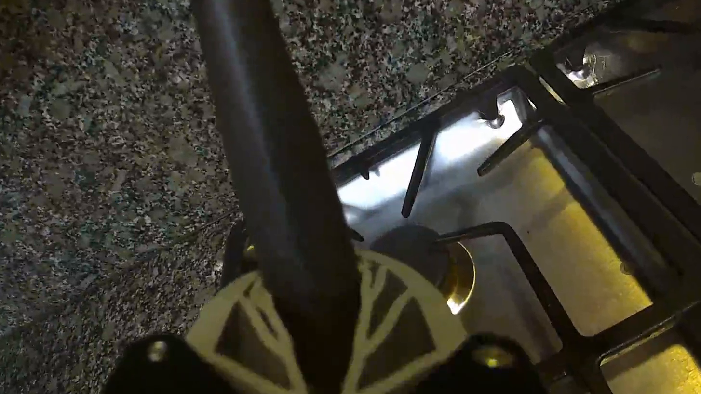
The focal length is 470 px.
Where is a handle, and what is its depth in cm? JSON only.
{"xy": [273, 145], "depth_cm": 9.9}
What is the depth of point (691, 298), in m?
0.198
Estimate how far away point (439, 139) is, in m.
0.392
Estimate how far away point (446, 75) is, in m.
0.467
